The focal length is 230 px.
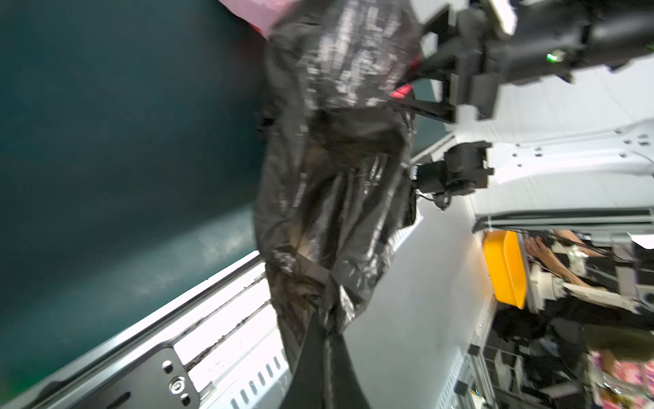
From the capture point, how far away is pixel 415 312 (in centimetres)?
46.8

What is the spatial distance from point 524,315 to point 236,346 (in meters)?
1.674

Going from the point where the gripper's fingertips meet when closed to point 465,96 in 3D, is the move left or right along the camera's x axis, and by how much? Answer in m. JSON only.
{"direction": "right", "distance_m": 0.119}

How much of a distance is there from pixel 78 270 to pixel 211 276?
0.326 ft

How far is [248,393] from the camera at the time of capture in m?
0.250

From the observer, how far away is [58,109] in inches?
7.14

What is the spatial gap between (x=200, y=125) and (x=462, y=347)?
0.739 metres

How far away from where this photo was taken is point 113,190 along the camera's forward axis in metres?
0.198

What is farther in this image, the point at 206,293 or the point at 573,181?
the point at 573,181

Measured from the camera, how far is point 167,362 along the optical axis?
0.206 metres

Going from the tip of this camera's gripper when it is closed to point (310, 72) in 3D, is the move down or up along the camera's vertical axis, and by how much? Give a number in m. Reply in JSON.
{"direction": "up", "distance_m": 0.121}

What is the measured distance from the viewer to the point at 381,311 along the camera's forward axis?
1.323ft

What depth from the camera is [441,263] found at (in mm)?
562

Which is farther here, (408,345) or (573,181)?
(573,181)

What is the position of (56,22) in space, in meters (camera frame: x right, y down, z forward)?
(-0.218, -0.134, 0.185)

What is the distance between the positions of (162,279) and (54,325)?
2.71 inches

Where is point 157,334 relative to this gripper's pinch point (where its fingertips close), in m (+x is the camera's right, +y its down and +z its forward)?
(-0.151, 0.065, 0.113)

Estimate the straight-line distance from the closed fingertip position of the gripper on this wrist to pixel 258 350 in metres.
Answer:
0.214

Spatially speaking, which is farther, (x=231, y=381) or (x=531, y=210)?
(x=531, y=210)

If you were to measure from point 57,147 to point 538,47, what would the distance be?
0.377 metres

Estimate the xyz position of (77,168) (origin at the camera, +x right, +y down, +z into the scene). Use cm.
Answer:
(-20.0, -2.3, 18.5)

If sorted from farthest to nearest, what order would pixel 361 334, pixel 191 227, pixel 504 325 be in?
pixel 504 325 → pixel 361 334 → pixel 191 227

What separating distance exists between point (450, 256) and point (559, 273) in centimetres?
88.2

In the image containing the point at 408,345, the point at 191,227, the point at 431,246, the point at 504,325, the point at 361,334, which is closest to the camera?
the point at 191,227

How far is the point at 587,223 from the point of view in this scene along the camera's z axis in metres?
0.560

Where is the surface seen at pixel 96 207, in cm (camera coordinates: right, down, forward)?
(-18.9, 0.7, 19.0)

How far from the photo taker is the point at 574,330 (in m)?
1.270
